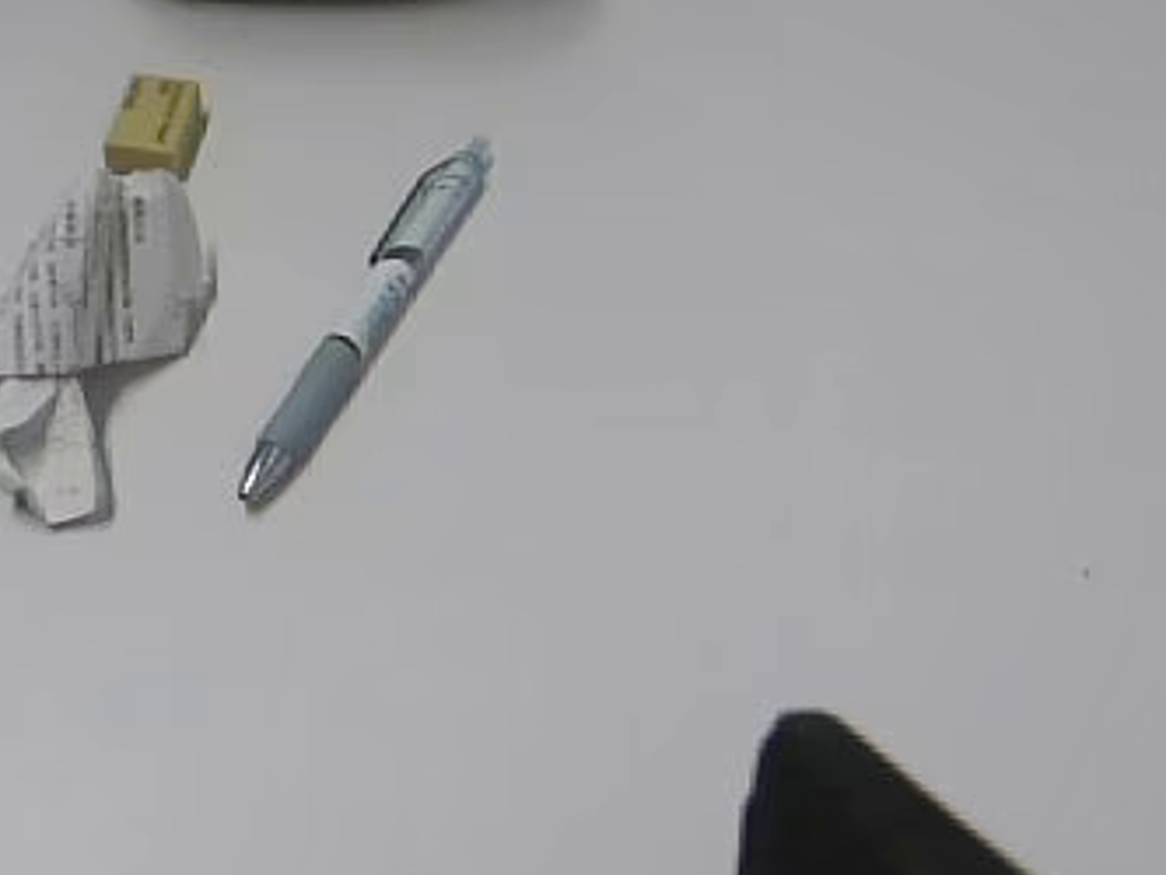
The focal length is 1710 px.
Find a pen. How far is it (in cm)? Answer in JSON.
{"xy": [449, 190], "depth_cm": 47.7}
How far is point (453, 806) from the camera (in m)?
0.37
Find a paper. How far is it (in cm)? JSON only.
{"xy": [117, 278], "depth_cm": 42.9}
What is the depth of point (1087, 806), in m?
0.37
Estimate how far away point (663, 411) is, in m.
0.44
